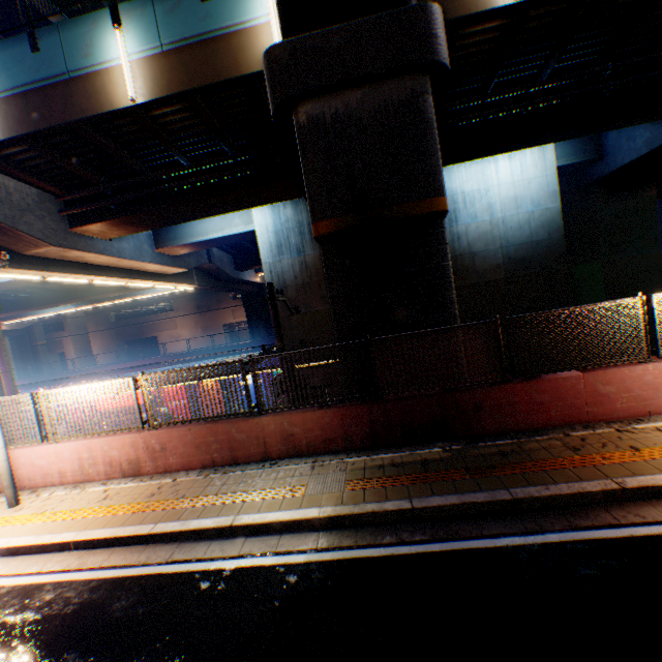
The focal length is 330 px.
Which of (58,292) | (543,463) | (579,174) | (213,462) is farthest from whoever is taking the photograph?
(58,292)

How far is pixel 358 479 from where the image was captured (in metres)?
5.71

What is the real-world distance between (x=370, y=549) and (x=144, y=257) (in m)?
18.0

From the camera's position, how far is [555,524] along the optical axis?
13.8ft

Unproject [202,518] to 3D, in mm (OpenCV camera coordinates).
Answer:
(-2085, 3040, 5359)

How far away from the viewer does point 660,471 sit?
4.59m

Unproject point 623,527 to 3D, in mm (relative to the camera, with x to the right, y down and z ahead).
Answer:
(3545, 2378, 4016)

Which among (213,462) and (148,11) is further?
(148,11)

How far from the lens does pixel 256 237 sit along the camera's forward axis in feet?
64.2

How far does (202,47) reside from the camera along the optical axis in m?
8.68

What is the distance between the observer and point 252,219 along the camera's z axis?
58.6 ft

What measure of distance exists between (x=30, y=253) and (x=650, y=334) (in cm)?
2980

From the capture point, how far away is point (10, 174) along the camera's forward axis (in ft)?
38.4

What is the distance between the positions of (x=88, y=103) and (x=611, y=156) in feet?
67.7

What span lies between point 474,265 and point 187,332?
4771cm

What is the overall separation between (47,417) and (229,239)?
13590 millimetres

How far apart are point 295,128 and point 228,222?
435 inches

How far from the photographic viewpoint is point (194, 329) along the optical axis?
175 ft

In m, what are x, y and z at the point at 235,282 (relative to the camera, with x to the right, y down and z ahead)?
(-9.45, -4.75, 32.69)

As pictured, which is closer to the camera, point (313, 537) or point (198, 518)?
point (313, 537)

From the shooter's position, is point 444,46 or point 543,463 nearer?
point 543,463

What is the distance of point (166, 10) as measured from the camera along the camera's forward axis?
8664 millimetres

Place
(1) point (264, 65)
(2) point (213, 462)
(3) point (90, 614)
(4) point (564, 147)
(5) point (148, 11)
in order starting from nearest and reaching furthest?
(3) point (90, 614) < (2) point (213, 462) < (1) point (264, 65) < (5) point (148, 11) < (4) point (564, 147)
